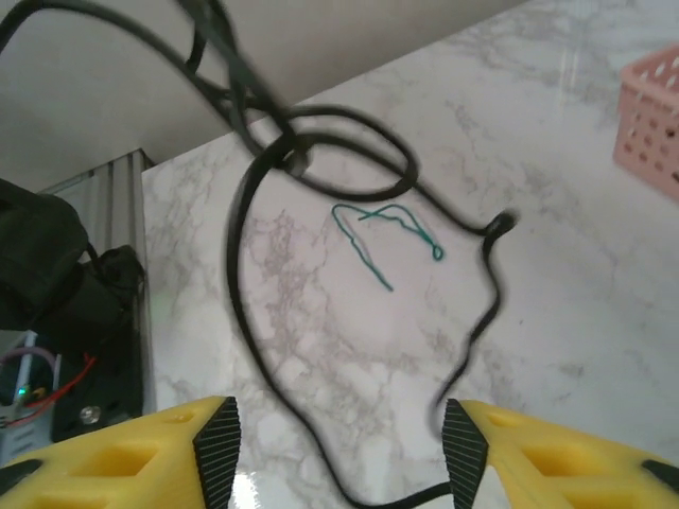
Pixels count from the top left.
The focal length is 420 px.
Prompt: In the gripper frame, how far must I translate up or down so I'm aligned with the pink basket near x=647, y=147?
Response: Up: 1.0 cm

Prompt: The gripper must shift which way to line up with the pink basket near x=647, y=147, left or right?
Response: Right

Prompt: tcp to the pink basket near x=647, y=147 along the approach axis, how far
Response: 25.1 cm

